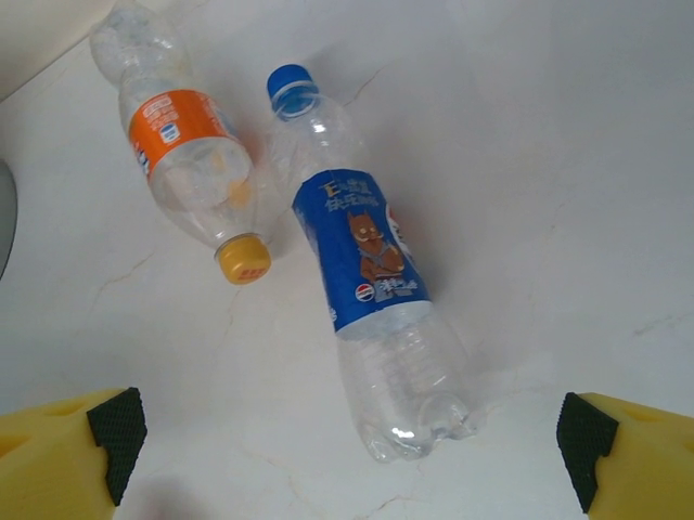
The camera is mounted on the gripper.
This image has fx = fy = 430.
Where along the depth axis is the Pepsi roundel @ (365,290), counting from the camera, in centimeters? 19.0 centimeters
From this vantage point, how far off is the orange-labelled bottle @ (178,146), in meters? 0.262 meters
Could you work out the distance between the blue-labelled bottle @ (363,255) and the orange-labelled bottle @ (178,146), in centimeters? 14.6 centimeters
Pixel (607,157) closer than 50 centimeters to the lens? yes
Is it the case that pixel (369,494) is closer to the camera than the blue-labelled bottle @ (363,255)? no
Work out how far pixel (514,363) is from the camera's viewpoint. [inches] 8.5 inches
